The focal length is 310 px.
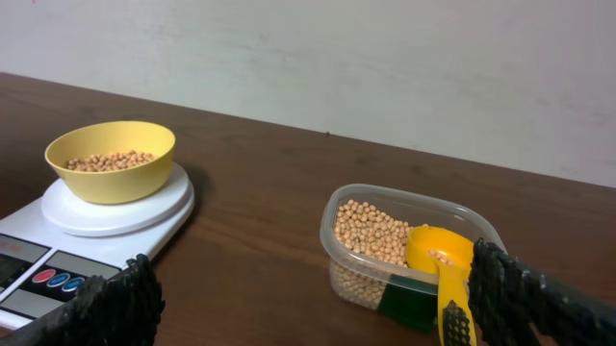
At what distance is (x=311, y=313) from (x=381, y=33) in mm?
454

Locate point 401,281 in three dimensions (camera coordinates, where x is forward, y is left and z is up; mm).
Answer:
(233, -72, -82)

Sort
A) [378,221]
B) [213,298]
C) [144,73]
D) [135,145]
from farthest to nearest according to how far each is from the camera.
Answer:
[144,73], [135,145], [378,221], [213,298]

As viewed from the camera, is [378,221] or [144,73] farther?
[144,73]

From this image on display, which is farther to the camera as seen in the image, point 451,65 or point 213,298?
point 451,65

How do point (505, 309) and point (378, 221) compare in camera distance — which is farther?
point (378, 221)

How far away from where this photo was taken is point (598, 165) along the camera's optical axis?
555mm

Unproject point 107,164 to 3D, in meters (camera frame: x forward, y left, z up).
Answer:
(0.349, 0.222, 0.007)

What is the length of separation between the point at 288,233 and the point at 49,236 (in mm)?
230

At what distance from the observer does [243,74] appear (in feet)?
1.974

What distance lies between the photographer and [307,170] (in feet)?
1.602

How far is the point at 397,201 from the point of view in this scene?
326 millimetres

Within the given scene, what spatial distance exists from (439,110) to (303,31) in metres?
0.281

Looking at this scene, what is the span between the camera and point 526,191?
1.682ft

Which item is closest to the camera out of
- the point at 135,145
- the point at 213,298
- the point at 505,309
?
the point at 505,309

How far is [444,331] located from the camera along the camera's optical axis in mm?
184

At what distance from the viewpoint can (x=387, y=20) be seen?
0.514m

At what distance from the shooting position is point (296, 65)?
575mm

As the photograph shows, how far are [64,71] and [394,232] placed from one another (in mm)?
765

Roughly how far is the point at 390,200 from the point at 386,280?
0.361 ft

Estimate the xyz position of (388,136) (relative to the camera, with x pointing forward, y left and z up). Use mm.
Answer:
(606, -162, 67)

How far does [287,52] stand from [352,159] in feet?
0.747

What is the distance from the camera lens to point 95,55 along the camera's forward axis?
2.104 feet
